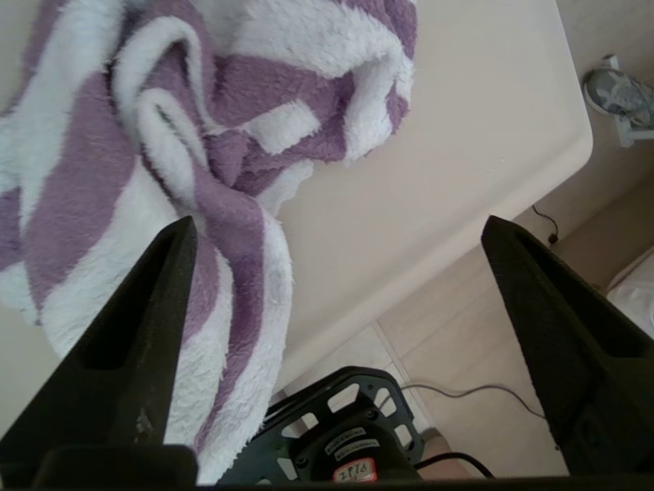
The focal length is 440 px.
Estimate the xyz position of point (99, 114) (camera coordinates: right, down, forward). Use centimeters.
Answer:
(-6.6, -3.8, 12.5)

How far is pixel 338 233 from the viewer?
0.228 meters

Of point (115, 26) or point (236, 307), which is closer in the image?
point (115, 26)

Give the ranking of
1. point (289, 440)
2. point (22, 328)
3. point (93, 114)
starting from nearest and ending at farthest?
point (93, 114) → point (22, 328) → point (289, 440)

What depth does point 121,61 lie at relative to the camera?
126 mm

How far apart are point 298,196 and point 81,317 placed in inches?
4.28

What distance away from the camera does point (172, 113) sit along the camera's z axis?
5.15 inches

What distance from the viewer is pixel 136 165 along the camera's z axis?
0.130m

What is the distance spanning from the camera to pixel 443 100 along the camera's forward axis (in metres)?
0.229

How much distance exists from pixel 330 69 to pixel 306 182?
73 mm

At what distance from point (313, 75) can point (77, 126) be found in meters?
0.075

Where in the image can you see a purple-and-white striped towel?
(167, 136)

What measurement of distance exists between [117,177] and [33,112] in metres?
0.039

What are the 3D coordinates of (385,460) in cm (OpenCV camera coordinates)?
(5.0, 18.6, 37.8)

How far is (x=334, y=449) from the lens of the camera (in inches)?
15.28

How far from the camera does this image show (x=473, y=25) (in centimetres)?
22.3

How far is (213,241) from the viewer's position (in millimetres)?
164

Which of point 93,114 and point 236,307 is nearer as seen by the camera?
point 93,114
